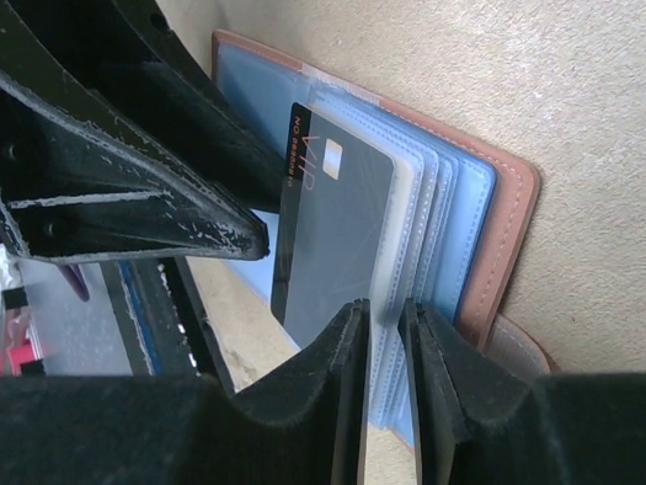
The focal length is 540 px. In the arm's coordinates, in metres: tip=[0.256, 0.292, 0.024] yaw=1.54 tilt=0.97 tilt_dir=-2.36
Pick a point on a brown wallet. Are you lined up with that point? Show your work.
Brown wallet: at (486, 328)
Spot straight below the gripper: (432, 311)
Error right in the image ≈ 0.021 m
Error up in the image ≈ 0.002 m
Image right, in the arm's axes = (cos(yaw), sin(yaw)) = (cos(1.54), sin(1.54)) = (0.031, 1.000)
Image up, in the arm's axes = (-sin(yaw), cos(yaw)) = (-1.000, 0.031)
Move = error right · image right + error up · image up = 0.021 · (0.031, 1.000) + 0.002 · (-1.000, 0.031) = (-0.001, 0.021) m
Target = tip + move = (0.256, 0.292) + (-0.001, 0.021) = (0.255, 0.313) m
Distance to move = √((-0.001)² + 0.021²) = 0.021 m
Lined up (within 0.02 m)? 0.021 ≥ 0.02, so no
